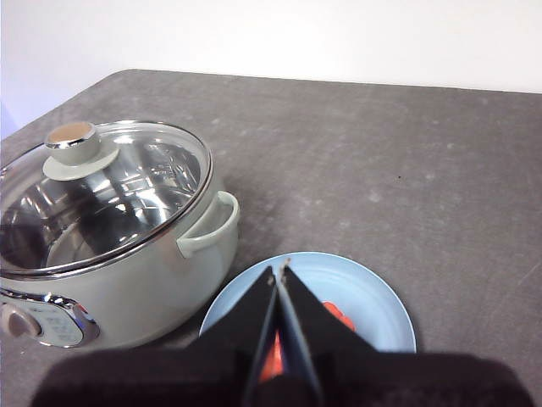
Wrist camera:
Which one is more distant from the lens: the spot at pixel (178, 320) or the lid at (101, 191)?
The lid at (101, 191).
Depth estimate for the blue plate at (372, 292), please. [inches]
15.4 inches.
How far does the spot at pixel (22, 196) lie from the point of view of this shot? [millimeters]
401 millimeters.
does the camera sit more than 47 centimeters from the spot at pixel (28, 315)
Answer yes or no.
No.
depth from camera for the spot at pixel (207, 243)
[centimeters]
33.3 centimeters.
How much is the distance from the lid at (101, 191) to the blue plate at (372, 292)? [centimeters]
33.1 centimeters.
